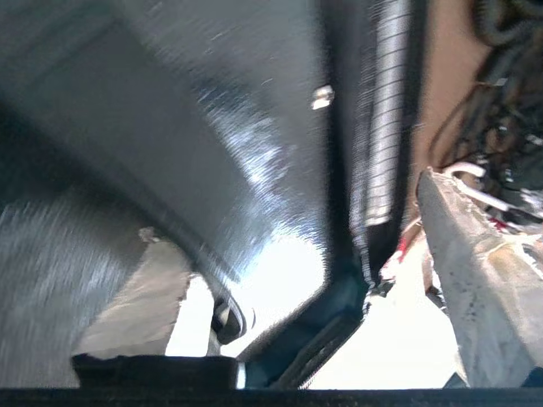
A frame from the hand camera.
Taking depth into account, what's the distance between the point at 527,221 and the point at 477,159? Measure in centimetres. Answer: 12.3 cm
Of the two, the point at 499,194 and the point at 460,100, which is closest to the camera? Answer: the point at 460,100
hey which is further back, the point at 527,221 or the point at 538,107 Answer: the point at 538,107
